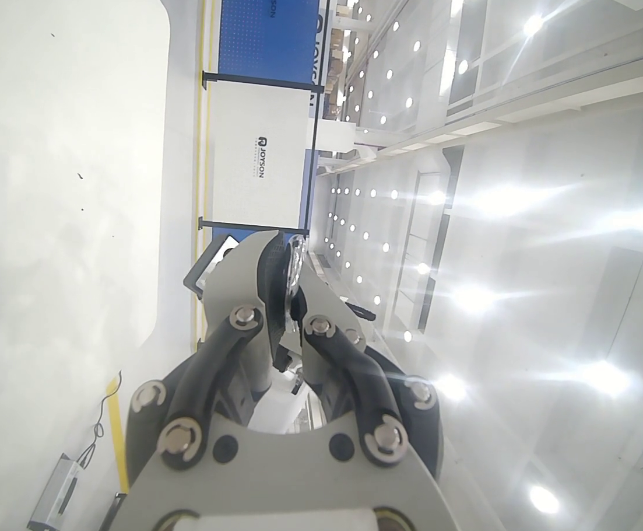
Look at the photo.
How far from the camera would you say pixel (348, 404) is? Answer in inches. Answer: 3.0 in
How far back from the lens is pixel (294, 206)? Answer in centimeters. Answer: 306.4 cm
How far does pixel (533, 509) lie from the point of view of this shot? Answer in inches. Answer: 134.9 in
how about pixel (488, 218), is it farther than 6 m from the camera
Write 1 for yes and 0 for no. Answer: 0
